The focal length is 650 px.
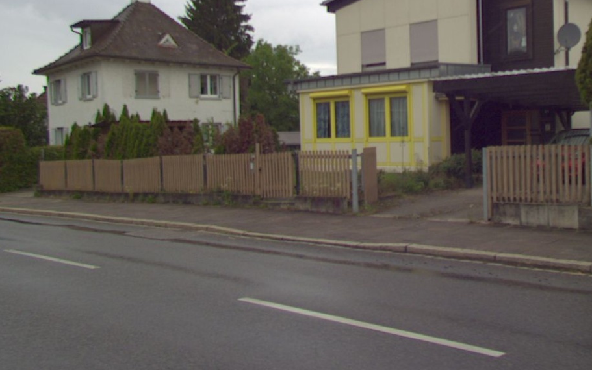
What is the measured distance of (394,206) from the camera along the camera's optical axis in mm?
13841

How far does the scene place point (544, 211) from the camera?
9908 millimetres

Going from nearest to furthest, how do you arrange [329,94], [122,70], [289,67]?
[329,94], [122,70], [289,67]

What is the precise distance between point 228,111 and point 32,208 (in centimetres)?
1865

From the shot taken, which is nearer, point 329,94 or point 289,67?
point 329,94

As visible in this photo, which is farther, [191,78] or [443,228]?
[191,78]

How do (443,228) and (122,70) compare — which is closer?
(443,228)

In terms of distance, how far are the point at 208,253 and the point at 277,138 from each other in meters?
3.33

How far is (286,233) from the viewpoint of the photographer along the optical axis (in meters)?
11.5

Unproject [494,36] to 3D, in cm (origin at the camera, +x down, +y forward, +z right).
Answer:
(-510, 2205, 701)

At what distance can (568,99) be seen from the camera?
1716 centimetres

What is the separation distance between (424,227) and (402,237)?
0.79 m

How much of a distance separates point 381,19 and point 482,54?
437 centimetres

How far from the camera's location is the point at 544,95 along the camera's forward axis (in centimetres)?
1648

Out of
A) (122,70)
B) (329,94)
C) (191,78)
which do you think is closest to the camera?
(329,94)

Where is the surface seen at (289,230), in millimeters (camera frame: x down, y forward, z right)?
(808, 12026, -105)

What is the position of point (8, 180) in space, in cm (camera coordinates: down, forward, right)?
(-22, 2765, -1155)

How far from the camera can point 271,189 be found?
1491 cm

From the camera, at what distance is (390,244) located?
9.74 meters

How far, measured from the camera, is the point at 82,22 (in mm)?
35671

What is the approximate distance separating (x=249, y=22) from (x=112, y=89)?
1446 inches

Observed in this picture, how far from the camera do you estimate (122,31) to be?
35.4 meters

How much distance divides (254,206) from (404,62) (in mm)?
10869
